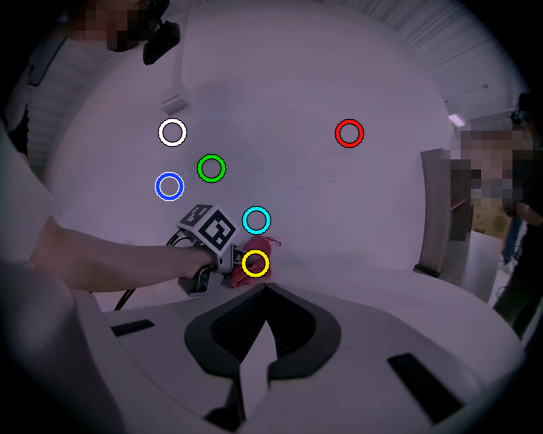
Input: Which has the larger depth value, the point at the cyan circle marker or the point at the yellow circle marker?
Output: point at the cyan circle marker
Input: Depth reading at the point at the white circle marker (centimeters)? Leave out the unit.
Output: 30.5
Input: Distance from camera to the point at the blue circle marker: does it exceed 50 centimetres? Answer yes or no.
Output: no
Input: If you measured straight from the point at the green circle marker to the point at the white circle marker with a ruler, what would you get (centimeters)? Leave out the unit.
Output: 19.7
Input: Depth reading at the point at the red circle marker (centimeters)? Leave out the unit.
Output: 33.4
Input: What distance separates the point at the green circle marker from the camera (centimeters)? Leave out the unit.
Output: 33.7
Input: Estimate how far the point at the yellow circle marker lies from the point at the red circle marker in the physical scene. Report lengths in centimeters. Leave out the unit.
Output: 49.0
